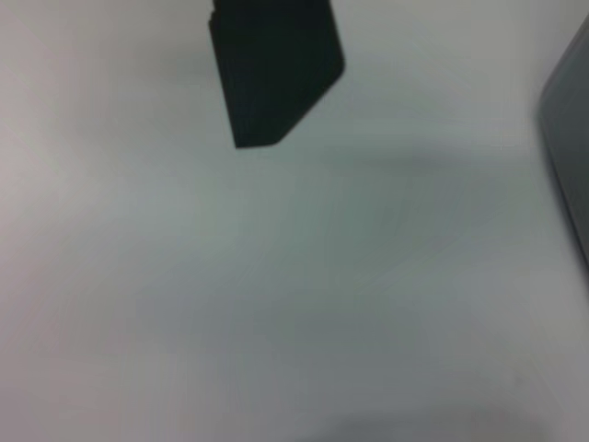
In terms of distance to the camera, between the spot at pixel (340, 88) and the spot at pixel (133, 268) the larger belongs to the spot at pixel (340, 88).
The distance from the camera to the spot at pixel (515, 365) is 21.7 centimetres.
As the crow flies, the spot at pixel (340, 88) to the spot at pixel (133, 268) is 13.4 centimetres.
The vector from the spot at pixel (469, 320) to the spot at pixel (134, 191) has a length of 14.7 centimetres.
